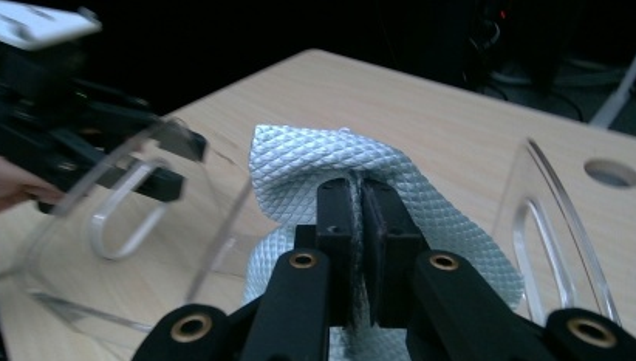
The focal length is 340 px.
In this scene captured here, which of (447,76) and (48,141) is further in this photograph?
(447,76)

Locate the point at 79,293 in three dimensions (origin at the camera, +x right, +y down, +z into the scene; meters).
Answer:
(-0.220, 0.104, 0.309)

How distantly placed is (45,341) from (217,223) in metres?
0.168

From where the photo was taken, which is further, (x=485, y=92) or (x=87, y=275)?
(x=485, y=92)

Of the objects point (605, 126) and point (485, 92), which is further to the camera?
point (485, 92)

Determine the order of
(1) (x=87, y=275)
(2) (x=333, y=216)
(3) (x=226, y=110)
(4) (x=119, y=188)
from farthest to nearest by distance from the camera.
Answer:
(3) (x=226, y=110), (1) (x=87, y=275), (4) (x=119, y=188), (2) (x=333, y=216)

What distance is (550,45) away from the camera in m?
1.469

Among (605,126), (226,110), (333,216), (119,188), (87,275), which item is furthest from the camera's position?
(605,126)

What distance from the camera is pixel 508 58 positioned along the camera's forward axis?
1.769 m

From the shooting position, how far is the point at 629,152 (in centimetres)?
38.0

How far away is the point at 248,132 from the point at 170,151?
23.7 centimetres

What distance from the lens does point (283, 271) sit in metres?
0.064

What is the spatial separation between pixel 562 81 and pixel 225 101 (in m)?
1.934

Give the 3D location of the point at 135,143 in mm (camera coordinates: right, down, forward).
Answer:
(-123, -25, 226)

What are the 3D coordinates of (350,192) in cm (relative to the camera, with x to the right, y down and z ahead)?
(0.9, 0.3, 9.3)

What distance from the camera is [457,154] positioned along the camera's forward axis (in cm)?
40.8

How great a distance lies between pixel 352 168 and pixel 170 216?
1.085 feet

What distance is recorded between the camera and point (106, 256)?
0.198 meters

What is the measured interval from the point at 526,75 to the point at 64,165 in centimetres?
195.4

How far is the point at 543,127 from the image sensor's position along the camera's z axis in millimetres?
431

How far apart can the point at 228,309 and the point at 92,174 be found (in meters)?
0.151

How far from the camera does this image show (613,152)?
383mm

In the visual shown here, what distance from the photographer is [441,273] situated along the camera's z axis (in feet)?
0.206
